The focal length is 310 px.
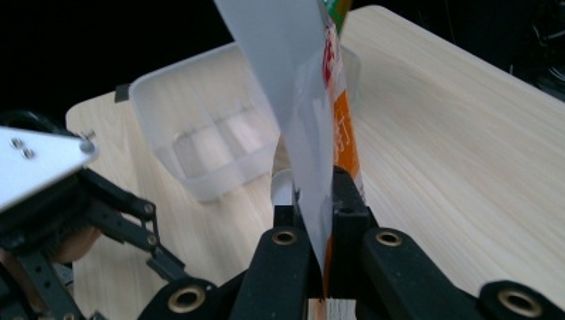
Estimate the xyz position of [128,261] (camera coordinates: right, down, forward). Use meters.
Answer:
(-0.154, 0.101, 0.307)

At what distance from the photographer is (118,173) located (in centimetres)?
38.7

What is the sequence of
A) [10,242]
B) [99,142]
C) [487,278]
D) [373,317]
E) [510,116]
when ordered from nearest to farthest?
[373,317]
[10,242]
[487,278]
[510,116]
[99,142]

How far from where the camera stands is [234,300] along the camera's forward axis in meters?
0.063

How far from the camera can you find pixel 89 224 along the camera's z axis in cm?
20.4

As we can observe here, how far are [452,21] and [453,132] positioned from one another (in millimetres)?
1204

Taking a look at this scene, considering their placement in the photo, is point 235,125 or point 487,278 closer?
point 487,278

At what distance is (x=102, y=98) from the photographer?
0.499 metres

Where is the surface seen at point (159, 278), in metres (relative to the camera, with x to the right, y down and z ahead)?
(-0.117, 0.113, 0.292)

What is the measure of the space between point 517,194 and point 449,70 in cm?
22.6

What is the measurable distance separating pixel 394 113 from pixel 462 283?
0.737 feet

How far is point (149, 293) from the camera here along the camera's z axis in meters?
0.283

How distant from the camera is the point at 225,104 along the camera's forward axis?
424mm

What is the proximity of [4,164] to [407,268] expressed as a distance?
19.0 centimetres

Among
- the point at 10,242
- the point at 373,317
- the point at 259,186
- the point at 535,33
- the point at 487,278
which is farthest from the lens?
the point at 535,33

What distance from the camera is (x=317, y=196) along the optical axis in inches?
2.96

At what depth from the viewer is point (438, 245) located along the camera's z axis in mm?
285

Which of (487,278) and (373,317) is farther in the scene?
(487,278)

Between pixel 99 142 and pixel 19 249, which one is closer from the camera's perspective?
pixel 19 249

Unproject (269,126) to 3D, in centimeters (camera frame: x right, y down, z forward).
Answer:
(-1.7, -4.4, 41.4)

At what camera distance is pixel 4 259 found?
0.578 ft

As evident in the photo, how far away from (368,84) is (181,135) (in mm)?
278

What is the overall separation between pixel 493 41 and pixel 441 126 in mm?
1133
